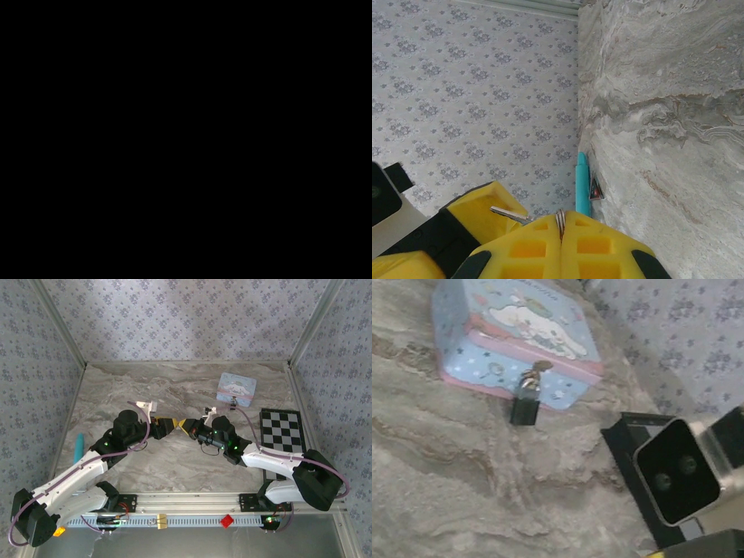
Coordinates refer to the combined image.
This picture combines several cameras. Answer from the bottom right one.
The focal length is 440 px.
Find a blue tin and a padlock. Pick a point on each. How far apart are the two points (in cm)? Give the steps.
Blue tin: pixel (513, 325), depth: about 43.5 cm
Padlock: pixel (525, 408), depth: about 47.1 cm
Offset in the image plane: about 7.9 cm
Depth offset = 47.1 - 43.5 = 3.6 cm
Total distance = sqrt(offset in the image plane^2 + depth offset^2) = sqrt(7.9^2 + 3.6^2) = 8.7 cm
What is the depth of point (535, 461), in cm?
46.8
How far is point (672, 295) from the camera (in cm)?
77.1
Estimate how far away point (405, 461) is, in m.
0.364
